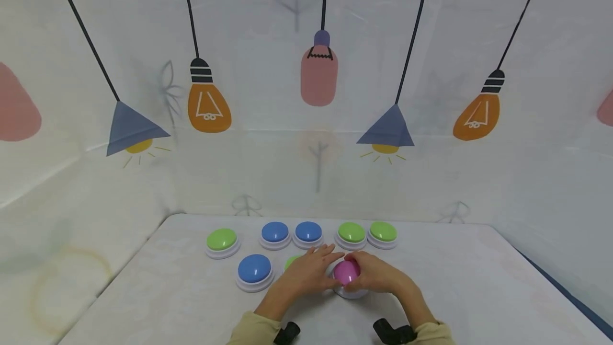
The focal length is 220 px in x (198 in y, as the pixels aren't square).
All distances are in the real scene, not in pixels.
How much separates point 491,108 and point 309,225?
0.541m

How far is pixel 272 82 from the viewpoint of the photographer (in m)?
0.465

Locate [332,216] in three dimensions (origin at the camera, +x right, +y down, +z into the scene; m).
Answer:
(0.076, 0.142, 0.655)

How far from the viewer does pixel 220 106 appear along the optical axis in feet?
1.615

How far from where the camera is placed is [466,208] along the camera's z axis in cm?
65.1

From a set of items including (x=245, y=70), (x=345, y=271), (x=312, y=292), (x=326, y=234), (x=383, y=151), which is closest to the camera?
(x=312, y=292)

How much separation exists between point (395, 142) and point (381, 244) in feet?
0.987

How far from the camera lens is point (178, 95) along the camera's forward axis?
1.619ft

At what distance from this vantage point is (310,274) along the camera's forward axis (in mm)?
406

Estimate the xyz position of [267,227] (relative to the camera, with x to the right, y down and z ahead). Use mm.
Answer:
(-107, 166, 610)

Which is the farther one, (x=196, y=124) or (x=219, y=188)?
(x=219, y=188)

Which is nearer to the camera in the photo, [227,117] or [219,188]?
[227,117]

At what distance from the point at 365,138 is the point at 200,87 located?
394 mm

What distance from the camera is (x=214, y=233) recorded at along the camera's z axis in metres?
0.564

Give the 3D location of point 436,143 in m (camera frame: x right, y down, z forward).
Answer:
(0.318, -0.084, 0.539)

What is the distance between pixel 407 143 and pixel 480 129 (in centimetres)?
17.4

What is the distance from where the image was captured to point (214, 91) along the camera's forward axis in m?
0.475

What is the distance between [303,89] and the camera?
0.473m

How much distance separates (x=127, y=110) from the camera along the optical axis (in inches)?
19.26

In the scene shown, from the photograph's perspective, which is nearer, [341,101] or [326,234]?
[341,101]

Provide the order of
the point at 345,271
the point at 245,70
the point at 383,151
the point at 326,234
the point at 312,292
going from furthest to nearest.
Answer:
the point at 326,234
the point at 383,151
the point at 345,271
the point at 245,70
the point at 312,292

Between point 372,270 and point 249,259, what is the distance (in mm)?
270

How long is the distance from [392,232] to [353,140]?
1.002ft
